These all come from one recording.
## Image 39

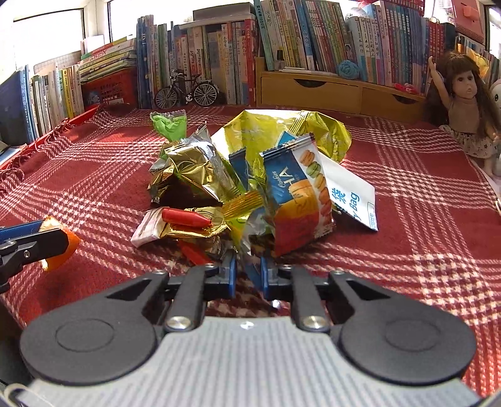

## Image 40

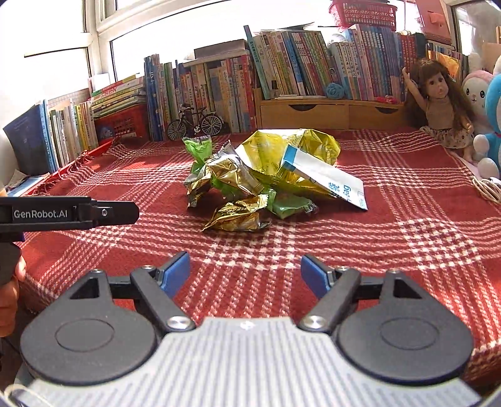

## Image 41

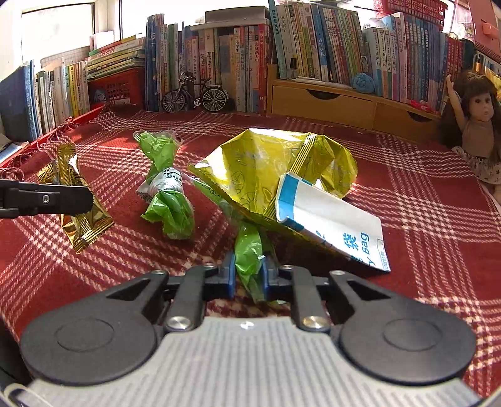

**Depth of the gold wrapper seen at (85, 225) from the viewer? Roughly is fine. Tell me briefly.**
Close to 6 in.

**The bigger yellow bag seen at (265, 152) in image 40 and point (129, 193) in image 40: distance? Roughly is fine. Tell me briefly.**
I'd say 10 in.

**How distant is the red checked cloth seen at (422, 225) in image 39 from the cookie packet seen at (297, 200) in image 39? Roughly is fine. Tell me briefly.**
I get 6 in.

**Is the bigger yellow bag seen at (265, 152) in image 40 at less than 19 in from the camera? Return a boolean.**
True

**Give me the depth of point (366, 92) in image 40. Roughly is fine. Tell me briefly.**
It's roughly 22 in from the lens.

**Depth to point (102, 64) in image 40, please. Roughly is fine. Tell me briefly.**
33 in from the camera.

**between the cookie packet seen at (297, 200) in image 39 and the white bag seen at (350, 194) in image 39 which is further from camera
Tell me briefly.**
My answer is the white bag.

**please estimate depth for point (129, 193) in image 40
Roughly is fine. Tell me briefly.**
I'd estimate 14 in.

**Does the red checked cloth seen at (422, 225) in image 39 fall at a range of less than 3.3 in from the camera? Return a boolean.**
False

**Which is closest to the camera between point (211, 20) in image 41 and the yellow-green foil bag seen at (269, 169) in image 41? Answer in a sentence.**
The yellow-green foil bag seen at (269, 169) in image 41 is nearer the lens.

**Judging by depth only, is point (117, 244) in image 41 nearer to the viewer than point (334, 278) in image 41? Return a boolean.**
False

